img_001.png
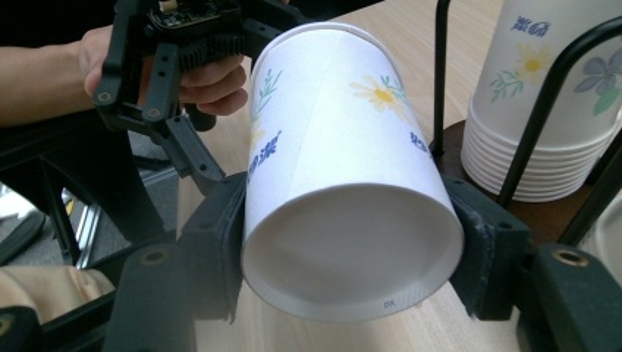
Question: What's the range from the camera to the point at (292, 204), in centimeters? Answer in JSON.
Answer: {"result_cm": 6.5}

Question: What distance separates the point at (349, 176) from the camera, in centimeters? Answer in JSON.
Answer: {"result_cm": 6.0}

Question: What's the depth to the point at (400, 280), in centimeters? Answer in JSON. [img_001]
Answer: {"result_cm": 8.1}

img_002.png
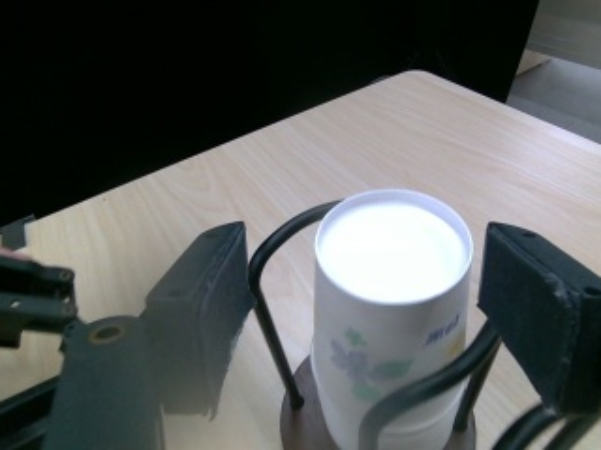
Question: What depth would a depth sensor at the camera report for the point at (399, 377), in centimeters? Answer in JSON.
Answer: {"result_cm": 14.2}

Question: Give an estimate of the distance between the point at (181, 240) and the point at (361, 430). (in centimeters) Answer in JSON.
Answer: {"result_cm": 27.9}

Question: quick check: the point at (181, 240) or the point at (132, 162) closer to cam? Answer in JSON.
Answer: {"result": "point at (181, 240)"}

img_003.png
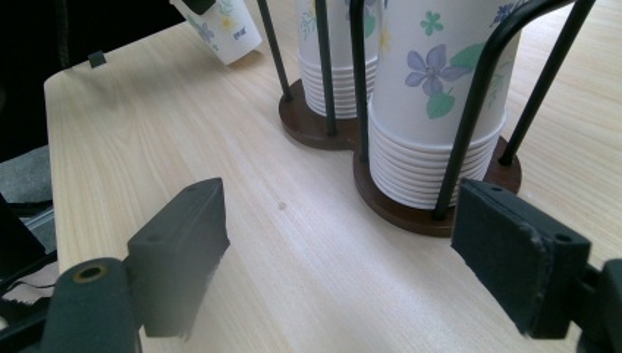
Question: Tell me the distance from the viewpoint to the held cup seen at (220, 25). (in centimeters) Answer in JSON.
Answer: {"result_cm": 32.4}

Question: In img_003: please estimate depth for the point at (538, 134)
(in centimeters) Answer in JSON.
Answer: {"result_cm": 22.8}

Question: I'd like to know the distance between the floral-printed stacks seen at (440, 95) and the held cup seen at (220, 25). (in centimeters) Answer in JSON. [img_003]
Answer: {"result_cm": 26.6}

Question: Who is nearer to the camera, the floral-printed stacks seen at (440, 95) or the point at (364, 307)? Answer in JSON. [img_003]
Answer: {"result": "floral-printed stacks seen at (440, 95)"}

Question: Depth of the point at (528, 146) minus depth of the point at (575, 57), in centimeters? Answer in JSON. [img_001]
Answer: {"result_cm": 3.2}

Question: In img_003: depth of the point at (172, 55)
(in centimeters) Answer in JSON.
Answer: {"result_cm": 41.6}

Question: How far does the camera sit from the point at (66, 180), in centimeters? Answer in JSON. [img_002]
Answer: {"result_cm": 87.3}

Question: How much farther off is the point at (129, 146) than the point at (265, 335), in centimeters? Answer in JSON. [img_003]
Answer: {"result_cm": 12.9}

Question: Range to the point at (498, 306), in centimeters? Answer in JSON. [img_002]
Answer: {"result_cm": 8.9}

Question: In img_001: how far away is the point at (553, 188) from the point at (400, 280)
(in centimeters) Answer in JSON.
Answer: {"result_cm": 15.5}

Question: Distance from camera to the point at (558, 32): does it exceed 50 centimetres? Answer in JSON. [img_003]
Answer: {"result": false}

